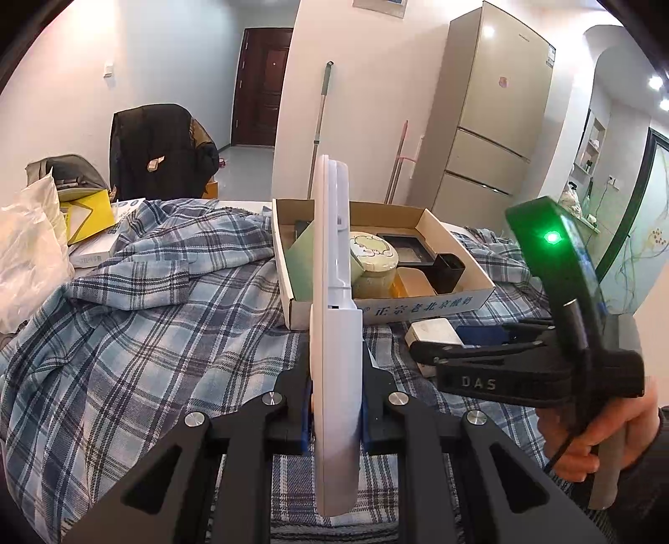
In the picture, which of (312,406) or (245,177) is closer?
(312,406)

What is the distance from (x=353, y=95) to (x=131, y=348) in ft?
5.405

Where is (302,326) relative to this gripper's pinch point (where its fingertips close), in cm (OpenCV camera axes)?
(-2.6, 0.2, 8.1)

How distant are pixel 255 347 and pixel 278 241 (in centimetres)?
10.3

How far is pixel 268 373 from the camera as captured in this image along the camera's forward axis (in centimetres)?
17.8

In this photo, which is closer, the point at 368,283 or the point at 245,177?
the point at 368,283

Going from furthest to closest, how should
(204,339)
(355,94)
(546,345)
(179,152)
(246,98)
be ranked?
(246,98), (355,94), (179,152), (204,339), (546,345)

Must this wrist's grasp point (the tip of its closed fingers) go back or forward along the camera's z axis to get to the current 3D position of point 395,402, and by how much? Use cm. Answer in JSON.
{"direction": "back", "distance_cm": 5.5}

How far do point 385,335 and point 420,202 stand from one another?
142.6 centimetres

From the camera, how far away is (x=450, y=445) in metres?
0.062

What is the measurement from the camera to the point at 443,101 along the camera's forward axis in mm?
1110

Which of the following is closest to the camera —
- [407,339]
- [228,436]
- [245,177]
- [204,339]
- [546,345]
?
[228,436]

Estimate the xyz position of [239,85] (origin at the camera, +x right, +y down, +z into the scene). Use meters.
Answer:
(-1.507, -3.128, 2.985)

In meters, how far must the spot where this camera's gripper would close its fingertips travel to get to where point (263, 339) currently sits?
0.095

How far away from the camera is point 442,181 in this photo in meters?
1.172

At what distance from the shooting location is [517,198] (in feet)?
3.863

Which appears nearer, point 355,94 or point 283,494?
point 283,494

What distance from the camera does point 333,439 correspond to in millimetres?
70

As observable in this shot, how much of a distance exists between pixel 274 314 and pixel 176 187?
1.277 metres

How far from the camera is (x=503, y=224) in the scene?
130.5 centimetres

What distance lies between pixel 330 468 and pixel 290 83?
1718 millimetres

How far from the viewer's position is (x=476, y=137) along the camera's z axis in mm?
988

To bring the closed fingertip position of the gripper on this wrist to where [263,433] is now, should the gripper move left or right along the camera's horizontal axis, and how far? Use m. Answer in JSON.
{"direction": "left", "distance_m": 0.020}

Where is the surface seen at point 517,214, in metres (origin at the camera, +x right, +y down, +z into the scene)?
(0.093, -0.035, 0.104)

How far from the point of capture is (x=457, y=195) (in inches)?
47.52

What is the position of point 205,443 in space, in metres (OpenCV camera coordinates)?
(-0.037, 0.046, 0.056)

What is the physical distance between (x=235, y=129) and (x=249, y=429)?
455.2 cm
